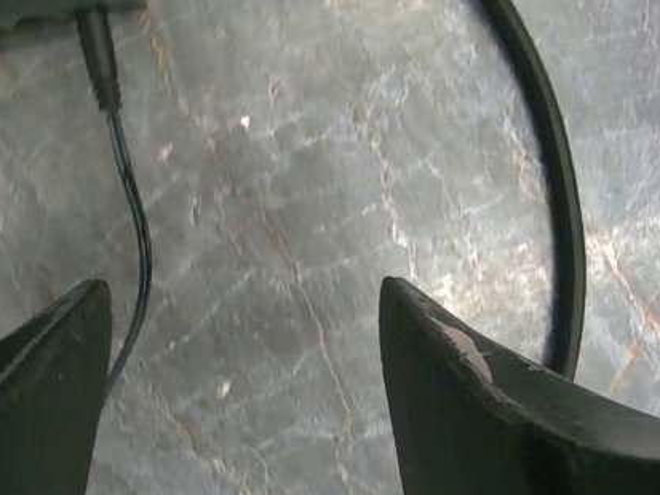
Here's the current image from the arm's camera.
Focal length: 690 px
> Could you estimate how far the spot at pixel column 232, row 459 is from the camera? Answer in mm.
It's roughly 214 mm from the lens.
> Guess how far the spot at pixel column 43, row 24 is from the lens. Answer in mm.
Its depth is about 183 mm.
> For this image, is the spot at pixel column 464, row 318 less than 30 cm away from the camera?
yep
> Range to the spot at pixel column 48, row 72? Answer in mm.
Roughly 186 mm.
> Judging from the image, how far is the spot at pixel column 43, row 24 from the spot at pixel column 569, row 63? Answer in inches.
5.8 in or so.
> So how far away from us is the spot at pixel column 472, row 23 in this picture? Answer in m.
Roughly 0.192 m.
